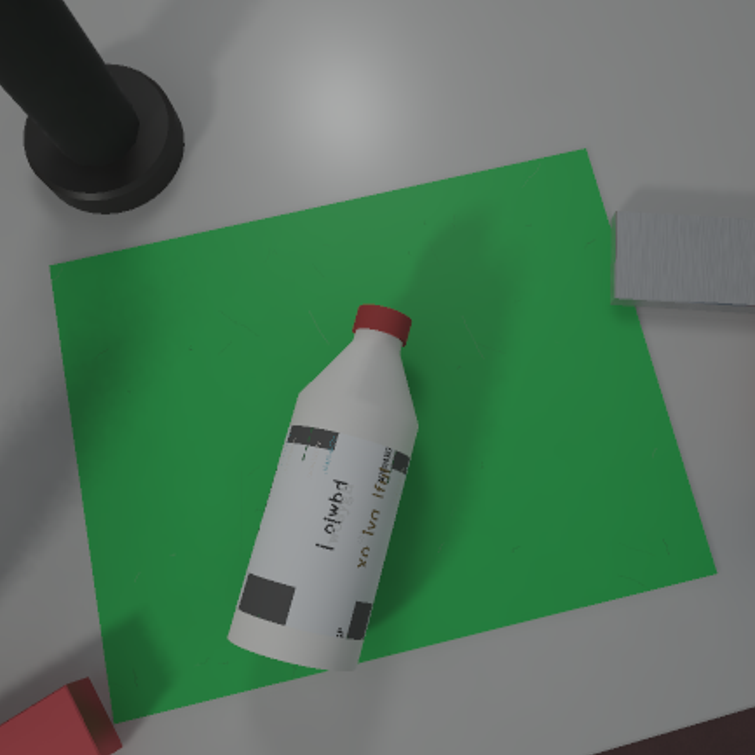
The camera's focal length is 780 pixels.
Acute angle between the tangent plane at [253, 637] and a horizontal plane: 29 deg
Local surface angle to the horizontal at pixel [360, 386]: 29 deg
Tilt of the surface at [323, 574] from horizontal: 15 deg
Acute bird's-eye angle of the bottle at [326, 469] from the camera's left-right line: 75 deg
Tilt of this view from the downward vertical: 14 deg
